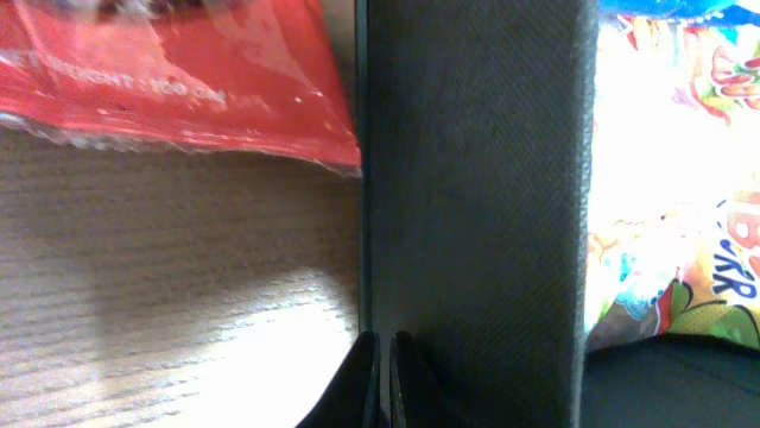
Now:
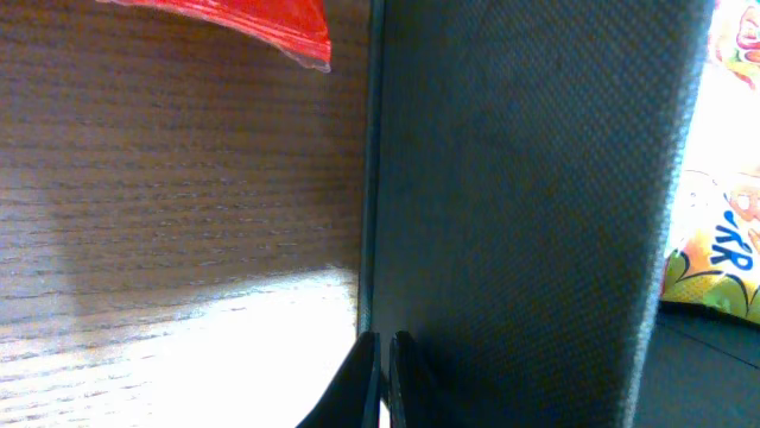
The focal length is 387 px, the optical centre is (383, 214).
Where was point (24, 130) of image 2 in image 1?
[113, 237]
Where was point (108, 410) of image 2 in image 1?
out of view
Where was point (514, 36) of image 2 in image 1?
moved
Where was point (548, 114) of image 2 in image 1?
moved
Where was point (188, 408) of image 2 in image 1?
out of view
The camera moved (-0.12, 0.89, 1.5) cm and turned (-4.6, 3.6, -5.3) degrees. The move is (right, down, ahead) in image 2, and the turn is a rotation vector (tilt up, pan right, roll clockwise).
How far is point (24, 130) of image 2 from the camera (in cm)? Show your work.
Match in image 1: (113, 237)
Lens distortion: small
Without the rotation = (113, 237) rotated by (4.6, -3.6, 5.3) degrees = (75, 179)
Parallax in x = 75 - 24 = 51 px
Pixels from centre = 75 - 383 = -308 px
Depth = (focal length × move right - pixels from centre × move ahead) / parallax = (387 × (-0.12) - (-308) × 1.5) / 51 = (-46.44 - (-462)) / 51 = 415.56 / 51 = 8.1 cm
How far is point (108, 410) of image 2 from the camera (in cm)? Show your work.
Match in image 1: out of view, so can't triangulate
Estimated depth ≈ 9.8 cm
